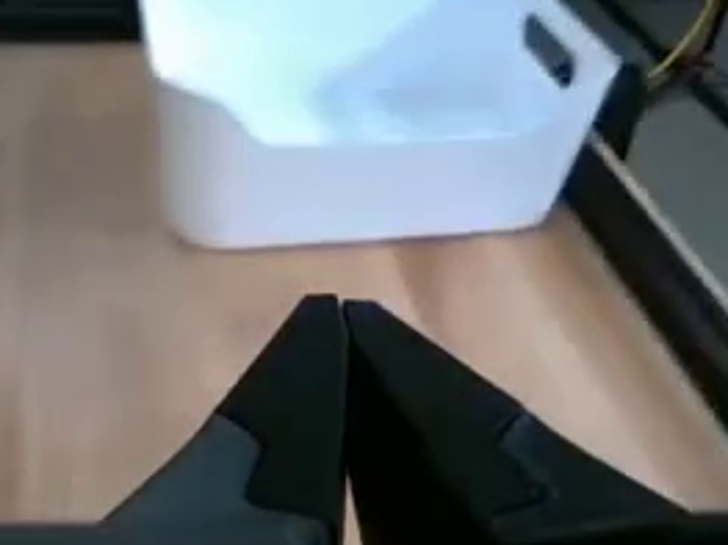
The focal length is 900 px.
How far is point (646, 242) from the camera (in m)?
0.39
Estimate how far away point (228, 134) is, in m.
0.34
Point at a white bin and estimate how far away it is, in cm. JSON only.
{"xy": [364, 95], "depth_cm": 48.2}
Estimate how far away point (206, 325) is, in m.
0.35
